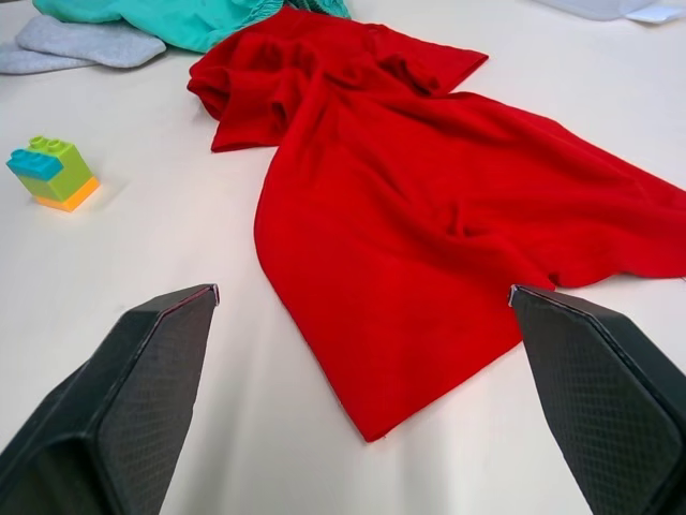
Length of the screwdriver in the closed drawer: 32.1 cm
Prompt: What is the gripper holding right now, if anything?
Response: Nothing, it's open

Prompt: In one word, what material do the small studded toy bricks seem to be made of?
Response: Plastic

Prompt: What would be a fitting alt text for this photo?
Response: A robot gripper's two fingers reach over a white table with a red garment, toy bricks and other cloth items on it.

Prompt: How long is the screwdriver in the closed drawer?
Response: The screwdriver in the closed drawer is 32.1 cm long.

Prompt: Estimate how far from the lens the surface at column 330, row 260 is. Answer in cm. Reply in plain English.
Response: 23.8 centimetres or so.

Prompt: Of the surface at column 382, row 432 and the surface at column 33, row 162, which lies nearer to the camera? Reply in plain English.
Response: The surface at column 382, row 432, by the look of it.

Prompt: Could you estimate how far the surface at column 604, row 241 is from the camera in cm? Reply in plain English.
Response: Around 23.4 centimetres.

Prompt: From where this photo was taken, how far away is the red t-shirt located at column 430, row 247 in cm? Reply in plain English.
Response: I'd estimate 24.0 centimetres.

